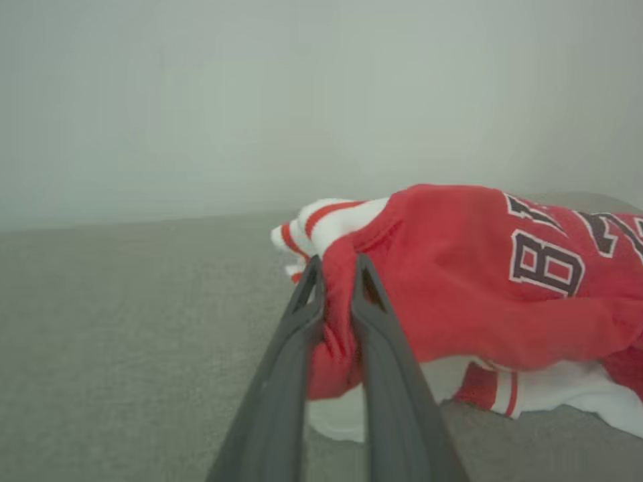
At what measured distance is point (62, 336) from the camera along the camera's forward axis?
21.5 centimetres

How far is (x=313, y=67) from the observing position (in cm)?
45.1

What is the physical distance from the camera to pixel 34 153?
0.40 m

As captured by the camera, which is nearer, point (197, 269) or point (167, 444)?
point (167, 444)

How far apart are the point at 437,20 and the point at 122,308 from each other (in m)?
0.54

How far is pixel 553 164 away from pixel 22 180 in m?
0.92

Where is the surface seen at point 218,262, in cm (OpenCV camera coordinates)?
(-9.5, 2.1, 30.1)

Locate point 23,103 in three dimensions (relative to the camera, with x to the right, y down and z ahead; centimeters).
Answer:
(-34.6, -16.1, 37.5)

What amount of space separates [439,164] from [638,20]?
1.507 ft

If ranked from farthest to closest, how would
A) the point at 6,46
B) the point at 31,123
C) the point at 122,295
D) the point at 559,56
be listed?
the point at 559,56
the point at 31,123
the point at 6,46
the point at 122,295

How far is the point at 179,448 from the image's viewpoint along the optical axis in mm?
162

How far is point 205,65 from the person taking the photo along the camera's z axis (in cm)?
41.4

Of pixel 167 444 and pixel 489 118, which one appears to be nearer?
pixel 167 444

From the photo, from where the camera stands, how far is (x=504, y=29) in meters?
0.50

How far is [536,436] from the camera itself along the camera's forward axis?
0.616 feet

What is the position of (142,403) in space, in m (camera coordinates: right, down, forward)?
(-0.102, 0.093, 0.180)

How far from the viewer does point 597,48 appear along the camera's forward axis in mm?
558

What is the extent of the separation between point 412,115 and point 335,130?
0.13 metres

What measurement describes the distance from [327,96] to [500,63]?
11.91 inches

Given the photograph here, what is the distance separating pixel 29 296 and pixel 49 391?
10.4cm

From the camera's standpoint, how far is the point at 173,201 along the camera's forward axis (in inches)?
18.98

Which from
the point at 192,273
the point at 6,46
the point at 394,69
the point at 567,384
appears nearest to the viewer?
the point at 567,384

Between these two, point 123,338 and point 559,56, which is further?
point 559,56
